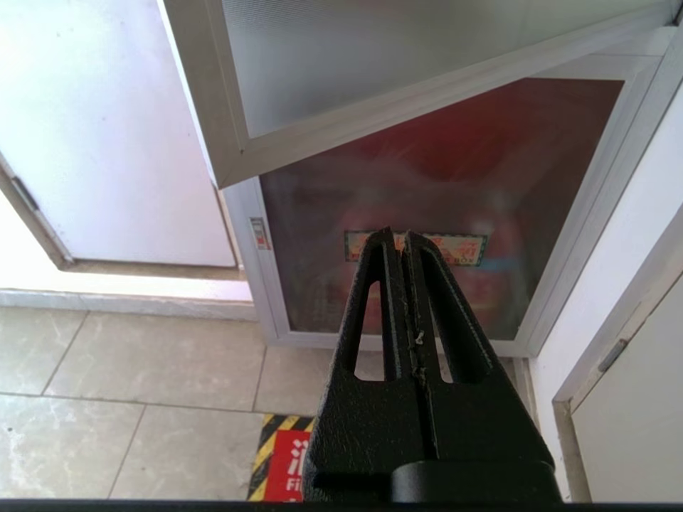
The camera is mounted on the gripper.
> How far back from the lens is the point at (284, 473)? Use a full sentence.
The camera sees the point at (284, 473) at a depth of 115.2 cm.
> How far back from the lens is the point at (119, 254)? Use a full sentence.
The camera sees the point at (119, 254) at a depth of 136.7 cm.
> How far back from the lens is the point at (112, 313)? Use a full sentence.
The camera sees the point at (112, 313) at a depth of 150.3 cm.
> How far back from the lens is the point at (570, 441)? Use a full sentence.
The camera sees the point at (570, 441) at a depth of 99.2 cm.
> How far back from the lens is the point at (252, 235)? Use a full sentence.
The camera sees the point at (252, 235) at a depth of 93.7 cm.
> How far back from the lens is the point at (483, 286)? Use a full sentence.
The camera sees the point at (483, 286) at a depth of 98.6 cm.
